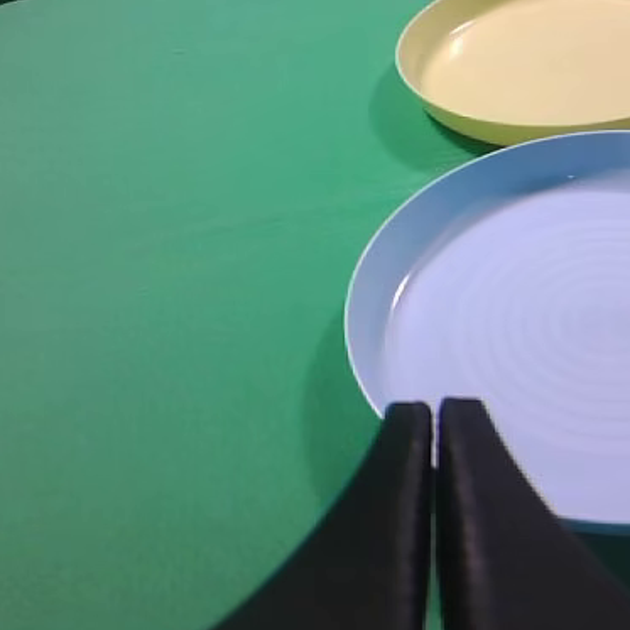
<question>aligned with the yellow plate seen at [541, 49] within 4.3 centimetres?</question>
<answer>no</answer>
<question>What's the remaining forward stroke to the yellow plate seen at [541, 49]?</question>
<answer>about 39.8 centimetres</answer>
